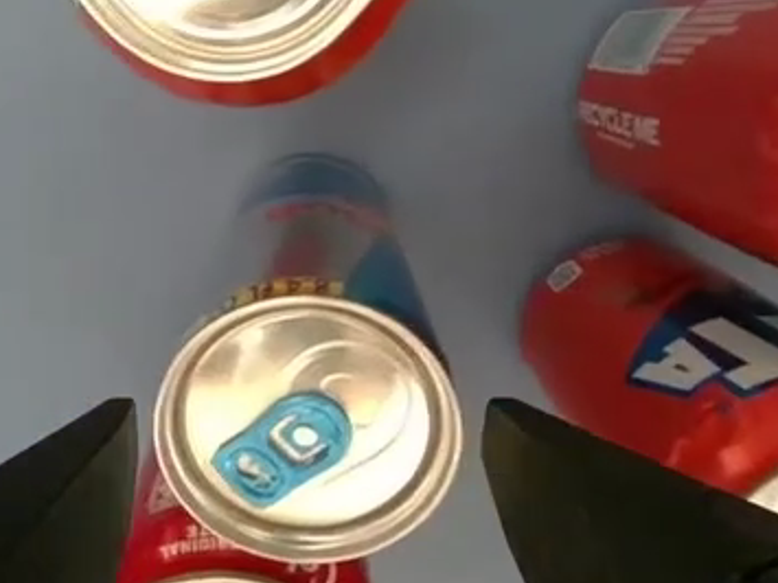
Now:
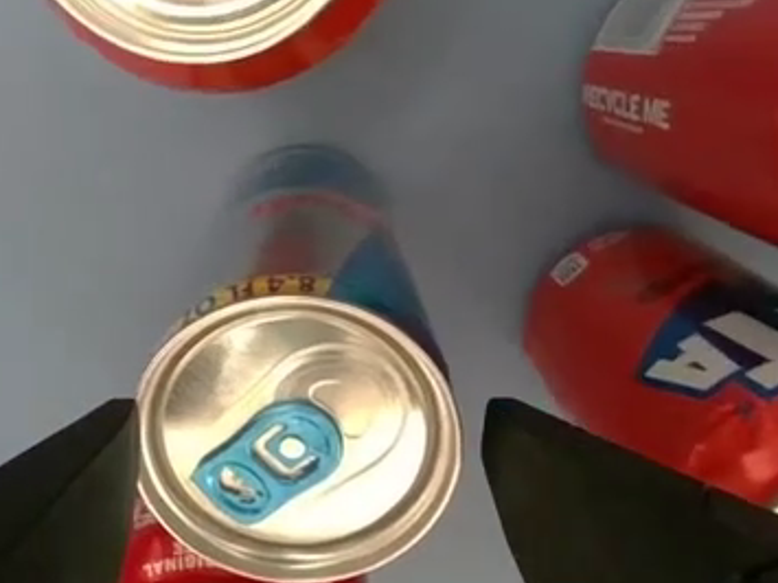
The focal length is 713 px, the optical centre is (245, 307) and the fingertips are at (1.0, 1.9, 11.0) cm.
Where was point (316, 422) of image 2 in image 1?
[327, 412]
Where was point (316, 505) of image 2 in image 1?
[325, 489]
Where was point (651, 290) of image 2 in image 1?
[641, 297]
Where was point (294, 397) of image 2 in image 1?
[308, 389]
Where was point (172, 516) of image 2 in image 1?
[191, 498]
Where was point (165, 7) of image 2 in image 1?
[195, 30]
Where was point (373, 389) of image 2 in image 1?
[381, 382]
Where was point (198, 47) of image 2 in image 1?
[225, 66]
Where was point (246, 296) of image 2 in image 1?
[265, 296]
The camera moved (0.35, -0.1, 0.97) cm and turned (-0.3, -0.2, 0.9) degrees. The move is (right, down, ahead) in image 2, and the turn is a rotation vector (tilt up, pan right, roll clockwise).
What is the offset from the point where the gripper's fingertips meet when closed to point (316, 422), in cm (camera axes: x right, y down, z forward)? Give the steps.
Match in image 1: (327, 412)
Lens distortion: small
With the camera's turn undone = (327, 412) rotated by (0.3, 0.2, -0.9) degrees = (331, 407)
Disparity in x = 331 - 316 = 15 px
Pixels from centre = 331 - 245 = 86 px
Depth = (focal length * move right - pixels from centre * move ahead) / disparity = (713 * 0.35 - 86 * 0.97) / 15 = (249.55 - 83.42) / 15 = 166.13 / 15 = 11.1 cm
Right of the camera = (x - centre x) * depth / focal length = (316 - 245) * 11.1 / 713 = 1.1 cm
Down from the camera = (y - centre y) * depth / focal length = (422 - 307) * 11.1 / 713 = 1.8 cm
Offset = (right, down, depth) - fingertips = (1.1, 1.8, 11.1) - (1.0, 1.9, 11.0) = (0.1, -0.1, 0.1) cm
Between the fingers? yes
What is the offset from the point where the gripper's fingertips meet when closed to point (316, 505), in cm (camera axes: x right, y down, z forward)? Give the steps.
Match in image 1: (325, 489)
Lens distortion: small
With the camera's turn undone = (325, 489) rotated by (0.3, 0.2, -0.9) degrees = (330, 484)
Disparity in y = 484 - 505 = -21 px
Pixels from centre = 484 - 307 = 177 px
Depth = (focal length * move down - pixels from centre * move ahead) / disparity = (713 * (-0.1) - 177 * 0.97) / (-21) = (-71.3 - 171.69) / (-21) = -242.99 / (-21) = 11.6 cm
Right of the camera = (x - centre x) * depth / focal length = (316 - 245) * 11.6 / 713 = 1.2 cm
Down from the camera = (y - centre y) * depth / focal length = (505 - 307) * 11.6 / 713 = 3.2 cm
Offset = (right, down, depth) - fingertips = (1.2, 3.2, 11.6) - (1.0, 1.9, 11.0) = (0.2, 1.3, 0.6) cm
Between the fingers? maybe
